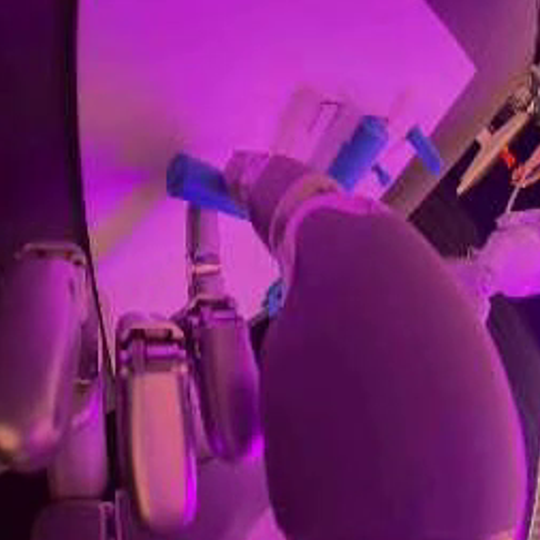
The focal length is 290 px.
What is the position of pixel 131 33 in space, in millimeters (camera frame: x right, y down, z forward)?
(-43, -61, 74)

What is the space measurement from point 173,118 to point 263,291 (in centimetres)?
27.6

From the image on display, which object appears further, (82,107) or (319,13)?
(319,13)

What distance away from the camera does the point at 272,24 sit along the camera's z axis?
0.342ft

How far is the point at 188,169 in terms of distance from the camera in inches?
4.69

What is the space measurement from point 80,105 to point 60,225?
5.0cm

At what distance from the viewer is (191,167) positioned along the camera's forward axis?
12.0 centimetres

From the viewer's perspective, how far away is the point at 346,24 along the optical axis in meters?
0.126

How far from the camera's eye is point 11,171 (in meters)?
0.076

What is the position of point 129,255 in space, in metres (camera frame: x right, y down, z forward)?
(-0.079, -0.007, 0.151)

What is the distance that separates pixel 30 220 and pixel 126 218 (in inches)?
1.85

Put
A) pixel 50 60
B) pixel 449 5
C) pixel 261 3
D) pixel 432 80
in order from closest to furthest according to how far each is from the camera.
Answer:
1. pixel 50 60
2. pixel 261 3
3. pixel 449 5
4. pixel 432 80

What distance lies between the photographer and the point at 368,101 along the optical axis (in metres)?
0.190

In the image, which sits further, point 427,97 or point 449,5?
point 427,97

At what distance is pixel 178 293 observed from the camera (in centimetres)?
22.3

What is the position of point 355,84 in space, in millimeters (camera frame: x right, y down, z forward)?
(55, -95, 167)

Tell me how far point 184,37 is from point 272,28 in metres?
0.039

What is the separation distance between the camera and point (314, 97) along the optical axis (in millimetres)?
145

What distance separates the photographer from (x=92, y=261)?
0.133 meters

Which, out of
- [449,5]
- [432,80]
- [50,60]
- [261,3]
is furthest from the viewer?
[432,80]

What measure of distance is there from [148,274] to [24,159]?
106 mm

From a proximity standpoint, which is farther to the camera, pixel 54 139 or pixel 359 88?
pixel 359 88

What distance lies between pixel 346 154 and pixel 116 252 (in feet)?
0.485
